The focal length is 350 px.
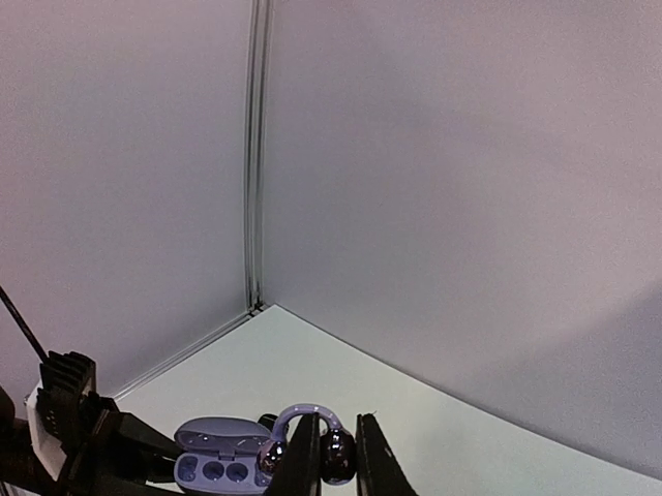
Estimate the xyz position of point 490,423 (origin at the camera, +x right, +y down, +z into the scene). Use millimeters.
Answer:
(304, 339, 574)

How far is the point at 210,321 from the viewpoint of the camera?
798mm

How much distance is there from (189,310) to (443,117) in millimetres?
634

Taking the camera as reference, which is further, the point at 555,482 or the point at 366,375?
the point at 366,375

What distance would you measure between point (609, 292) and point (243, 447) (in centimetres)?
52.2

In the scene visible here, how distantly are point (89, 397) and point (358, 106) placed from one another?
0.550 m

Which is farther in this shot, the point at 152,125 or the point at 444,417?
the point at 444,417

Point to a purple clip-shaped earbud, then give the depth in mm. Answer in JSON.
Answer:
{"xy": [333, 453], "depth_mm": 85}

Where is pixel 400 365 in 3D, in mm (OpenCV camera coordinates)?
(141, 245, 695)

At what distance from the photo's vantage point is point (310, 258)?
74.2 centimetres

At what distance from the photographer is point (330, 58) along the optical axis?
0.560 meters

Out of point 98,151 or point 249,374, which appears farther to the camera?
point 249,374

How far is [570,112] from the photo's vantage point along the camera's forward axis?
0.375 m

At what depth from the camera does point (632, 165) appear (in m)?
0.344

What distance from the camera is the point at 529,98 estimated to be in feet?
1.326

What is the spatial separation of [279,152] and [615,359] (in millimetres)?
734

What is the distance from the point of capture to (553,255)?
45.3 cm

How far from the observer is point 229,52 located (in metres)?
0.589

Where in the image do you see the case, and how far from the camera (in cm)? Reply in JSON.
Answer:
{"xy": [219, 462], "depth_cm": 17.6}
